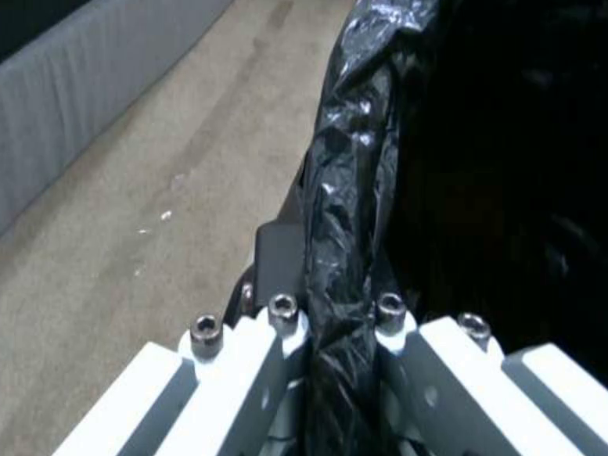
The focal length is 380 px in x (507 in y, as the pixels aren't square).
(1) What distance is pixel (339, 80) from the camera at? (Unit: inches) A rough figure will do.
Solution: 4
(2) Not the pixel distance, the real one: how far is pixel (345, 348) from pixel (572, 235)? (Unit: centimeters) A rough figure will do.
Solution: 18
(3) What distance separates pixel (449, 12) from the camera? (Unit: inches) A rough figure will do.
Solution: 5
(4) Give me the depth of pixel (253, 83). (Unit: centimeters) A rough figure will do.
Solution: 92
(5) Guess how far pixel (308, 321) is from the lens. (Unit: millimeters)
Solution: 100
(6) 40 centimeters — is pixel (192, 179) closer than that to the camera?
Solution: No
